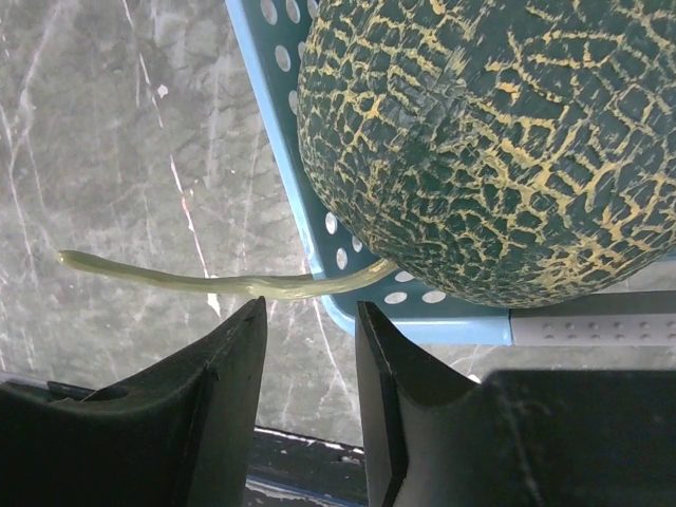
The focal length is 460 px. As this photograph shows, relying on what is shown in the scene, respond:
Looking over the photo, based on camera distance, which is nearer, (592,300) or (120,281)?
(592,300)

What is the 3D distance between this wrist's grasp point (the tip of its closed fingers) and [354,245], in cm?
4.0

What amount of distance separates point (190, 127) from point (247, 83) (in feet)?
0.16

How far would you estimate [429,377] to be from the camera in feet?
0.27

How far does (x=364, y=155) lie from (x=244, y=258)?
203 mm

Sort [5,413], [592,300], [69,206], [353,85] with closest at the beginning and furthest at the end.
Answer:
[5,413]
[353,85]
[592,300]
[69,206]

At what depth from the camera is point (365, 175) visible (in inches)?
4.06

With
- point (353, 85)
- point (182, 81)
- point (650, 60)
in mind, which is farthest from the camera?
point (182, 81)

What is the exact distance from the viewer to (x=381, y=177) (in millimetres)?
100

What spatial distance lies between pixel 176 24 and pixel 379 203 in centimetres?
19.7

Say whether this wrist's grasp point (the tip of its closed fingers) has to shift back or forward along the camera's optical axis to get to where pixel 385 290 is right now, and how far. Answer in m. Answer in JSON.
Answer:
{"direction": "forward", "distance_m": 0.019}

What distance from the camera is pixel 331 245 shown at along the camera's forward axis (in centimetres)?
16.9

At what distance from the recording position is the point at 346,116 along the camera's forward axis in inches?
4.04

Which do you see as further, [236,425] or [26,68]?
[26,68]

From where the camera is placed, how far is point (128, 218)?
31.6 cm

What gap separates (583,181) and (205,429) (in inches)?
3.10

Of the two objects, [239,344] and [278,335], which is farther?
[278,335]

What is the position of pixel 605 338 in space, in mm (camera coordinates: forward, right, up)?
(134, 78, -25)

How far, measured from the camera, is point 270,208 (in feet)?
0.88

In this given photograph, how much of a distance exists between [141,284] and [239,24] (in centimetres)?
25.4

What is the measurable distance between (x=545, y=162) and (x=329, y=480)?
338 millimetres

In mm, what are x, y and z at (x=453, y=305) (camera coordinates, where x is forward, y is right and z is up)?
(159, 40, -18)

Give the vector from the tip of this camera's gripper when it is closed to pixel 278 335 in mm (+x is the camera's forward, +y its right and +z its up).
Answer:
(160, -32, -37)

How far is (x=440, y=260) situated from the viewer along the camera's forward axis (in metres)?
0.11

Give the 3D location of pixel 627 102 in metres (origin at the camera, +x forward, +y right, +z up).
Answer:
(0.079, 0.050, 0.026)

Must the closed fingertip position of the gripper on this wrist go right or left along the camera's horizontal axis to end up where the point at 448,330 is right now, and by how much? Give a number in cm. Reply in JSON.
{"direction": "right", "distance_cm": 4.6}

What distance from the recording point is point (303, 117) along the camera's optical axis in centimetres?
11.9
